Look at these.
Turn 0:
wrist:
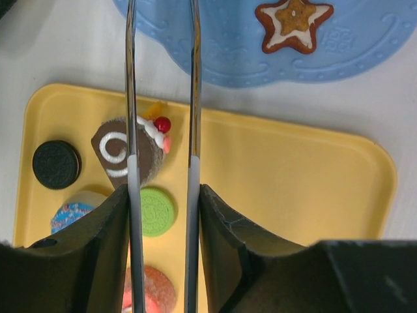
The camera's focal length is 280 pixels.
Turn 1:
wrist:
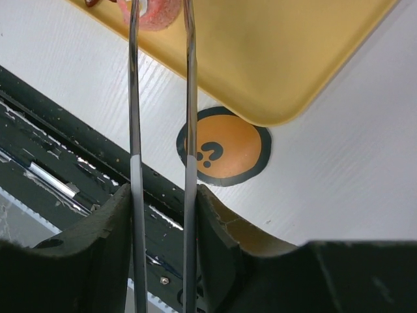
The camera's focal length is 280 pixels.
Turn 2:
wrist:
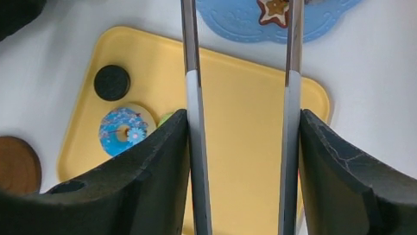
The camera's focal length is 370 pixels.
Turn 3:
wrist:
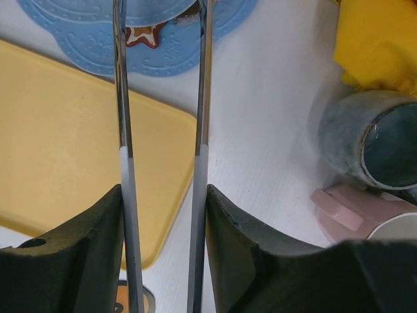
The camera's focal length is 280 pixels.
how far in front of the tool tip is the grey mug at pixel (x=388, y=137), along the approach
about 13.2 cm
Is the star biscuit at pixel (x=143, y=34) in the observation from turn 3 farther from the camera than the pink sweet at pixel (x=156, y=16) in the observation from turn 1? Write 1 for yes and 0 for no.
1
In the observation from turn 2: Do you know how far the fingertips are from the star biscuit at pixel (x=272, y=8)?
about 31.9 cm
